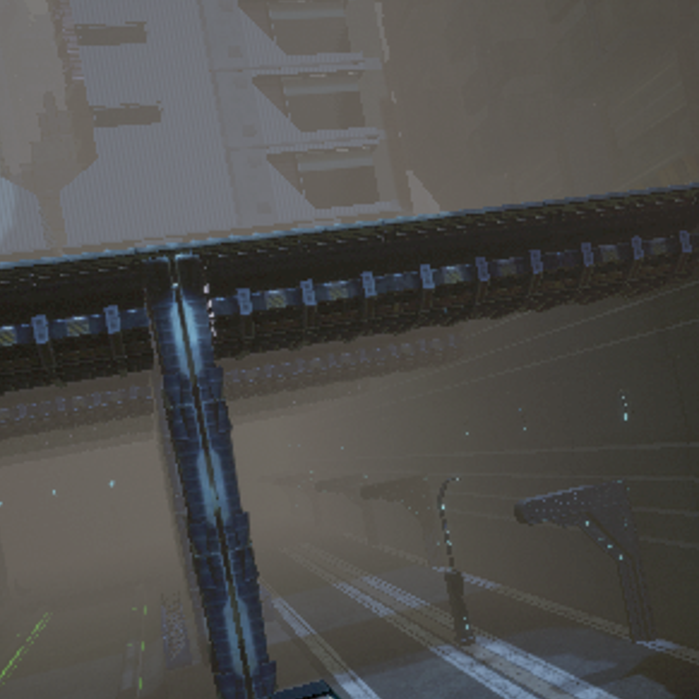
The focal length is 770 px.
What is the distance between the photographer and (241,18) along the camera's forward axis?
60.0 meters

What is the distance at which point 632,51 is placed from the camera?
40200 mm

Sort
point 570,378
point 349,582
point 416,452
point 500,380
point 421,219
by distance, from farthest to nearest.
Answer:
point 416,452, point 349,582, point 500,380, point 570,378, point 421,219

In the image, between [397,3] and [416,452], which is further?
[397,3]

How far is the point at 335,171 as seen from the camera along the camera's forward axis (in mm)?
60653

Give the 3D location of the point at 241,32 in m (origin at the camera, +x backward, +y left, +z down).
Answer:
(-59.81, 8.09, -23.58)

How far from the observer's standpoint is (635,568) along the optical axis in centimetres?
2297

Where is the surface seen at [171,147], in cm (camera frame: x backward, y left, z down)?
(-5718, 1289, -1443)

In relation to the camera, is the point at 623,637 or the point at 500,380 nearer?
the point at 623,637

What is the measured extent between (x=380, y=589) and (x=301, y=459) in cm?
3988

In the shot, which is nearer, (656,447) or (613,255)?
(613,255)

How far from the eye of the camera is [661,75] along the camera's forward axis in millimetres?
40844

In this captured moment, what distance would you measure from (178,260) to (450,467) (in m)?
24.2

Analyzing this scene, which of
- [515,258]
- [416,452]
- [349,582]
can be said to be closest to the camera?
[515,258]

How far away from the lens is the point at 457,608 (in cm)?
2554

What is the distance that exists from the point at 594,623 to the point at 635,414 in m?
7.79

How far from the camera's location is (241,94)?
59068mm

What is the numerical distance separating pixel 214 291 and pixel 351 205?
4569 cm

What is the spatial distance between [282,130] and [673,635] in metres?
47.0

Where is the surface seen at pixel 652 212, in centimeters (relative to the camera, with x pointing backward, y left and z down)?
(-1836, -713, -315)

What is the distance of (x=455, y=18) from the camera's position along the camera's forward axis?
55494 mm

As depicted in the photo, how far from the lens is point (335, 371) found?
104 ft

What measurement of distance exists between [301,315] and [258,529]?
61.9 meters
